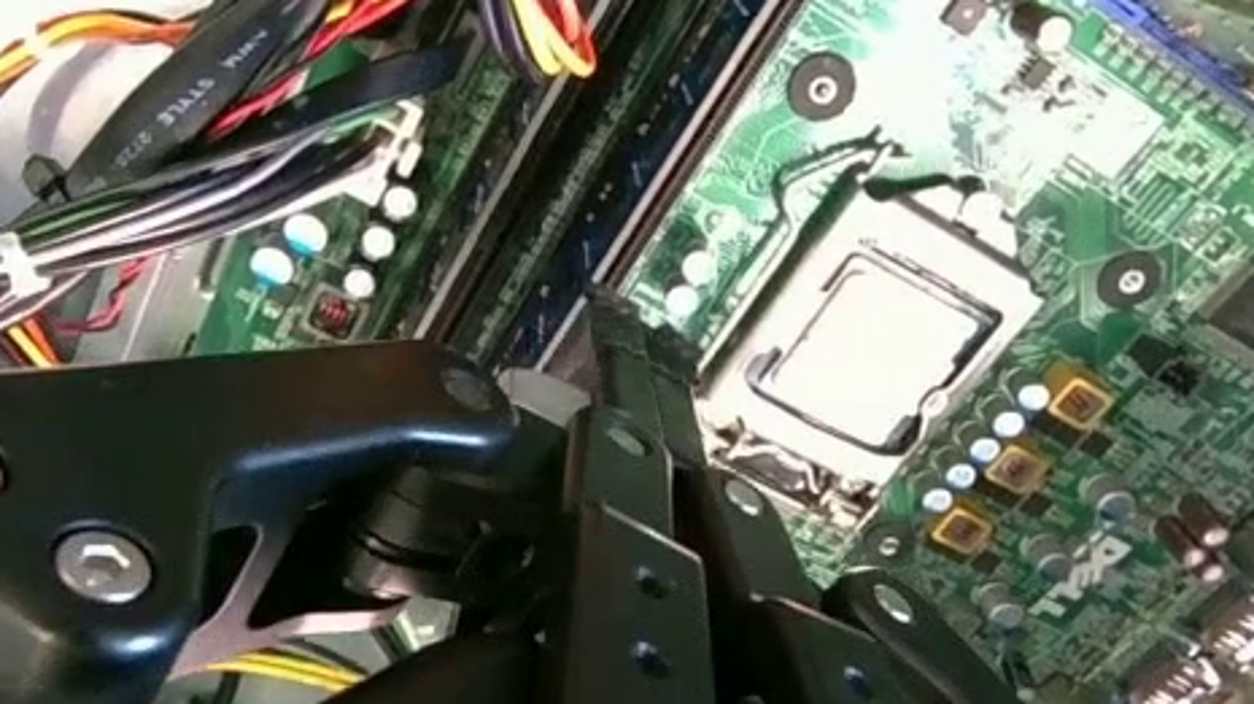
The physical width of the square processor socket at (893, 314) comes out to 5.9 centimeters.
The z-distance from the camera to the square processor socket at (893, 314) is 20.5 centimeters.
